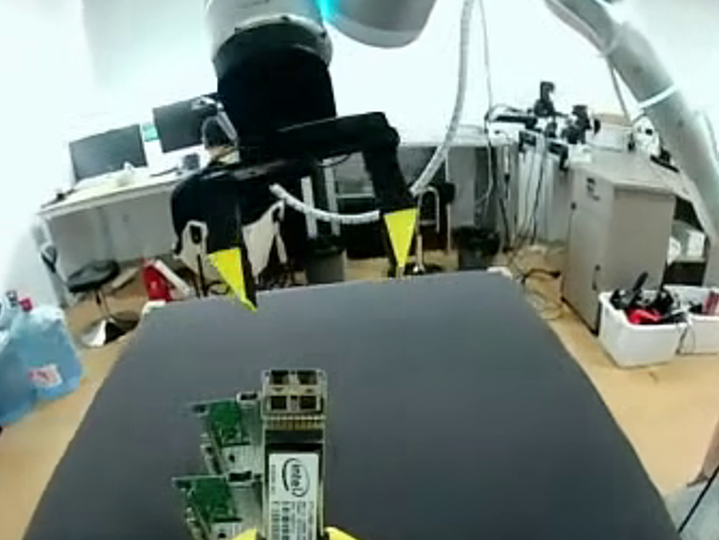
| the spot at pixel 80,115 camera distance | 2.77 m. |
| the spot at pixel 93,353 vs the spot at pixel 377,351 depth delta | 1.42 m. |
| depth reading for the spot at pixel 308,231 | 2.58 m. |
